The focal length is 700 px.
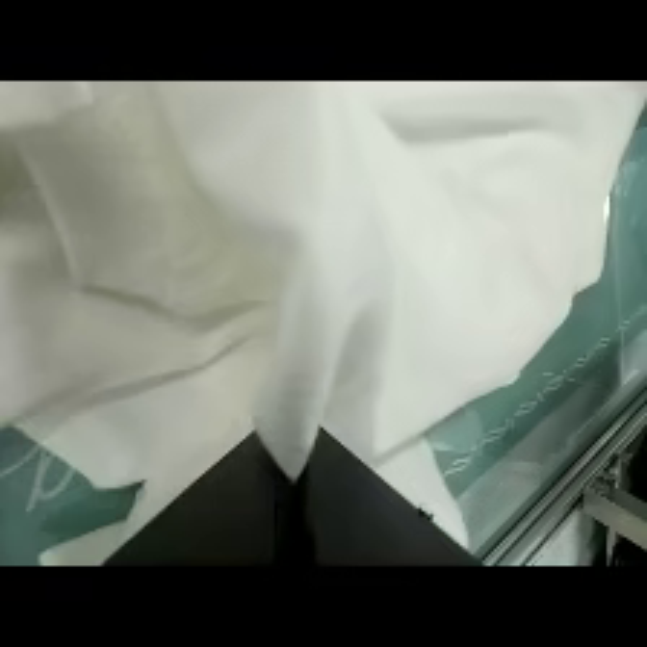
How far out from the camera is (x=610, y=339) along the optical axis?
0.487 metres

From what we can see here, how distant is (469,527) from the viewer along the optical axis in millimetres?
386

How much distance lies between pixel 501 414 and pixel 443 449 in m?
0.057

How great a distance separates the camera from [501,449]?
397mm

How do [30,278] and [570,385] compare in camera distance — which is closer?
[30,278]

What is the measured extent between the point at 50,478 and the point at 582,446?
1.304 feet

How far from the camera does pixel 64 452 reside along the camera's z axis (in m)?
0.196

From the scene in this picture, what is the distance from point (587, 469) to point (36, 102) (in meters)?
0.433

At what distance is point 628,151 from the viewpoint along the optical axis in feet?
1.433

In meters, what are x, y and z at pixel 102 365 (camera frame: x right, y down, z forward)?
(-0.055, 0.009, 0.193)

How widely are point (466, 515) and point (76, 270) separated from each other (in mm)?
274

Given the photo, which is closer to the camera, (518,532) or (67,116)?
(67,116)

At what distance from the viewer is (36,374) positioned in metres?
0.183

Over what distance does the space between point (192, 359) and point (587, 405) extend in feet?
1.176

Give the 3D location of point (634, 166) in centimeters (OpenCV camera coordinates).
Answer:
(21.5, -10.9, 44.7)

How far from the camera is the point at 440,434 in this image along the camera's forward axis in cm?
34.6

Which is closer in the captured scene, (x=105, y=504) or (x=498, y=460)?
(x=105, y=504)

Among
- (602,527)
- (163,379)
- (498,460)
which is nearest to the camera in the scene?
(163,379)

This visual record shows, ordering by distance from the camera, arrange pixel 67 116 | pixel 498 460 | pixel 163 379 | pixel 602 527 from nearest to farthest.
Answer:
pixel 67 116 < pixel 163 379 < pixel 498 460 < pixel 602 527

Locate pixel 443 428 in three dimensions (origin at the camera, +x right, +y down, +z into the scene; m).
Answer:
(0.071, 0.047, 0.346)

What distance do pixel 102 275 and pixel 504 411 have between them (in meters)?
0.268

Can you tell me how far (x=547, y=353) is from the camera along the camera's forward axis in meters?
0.415

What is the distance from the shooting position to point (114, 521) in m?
0.215
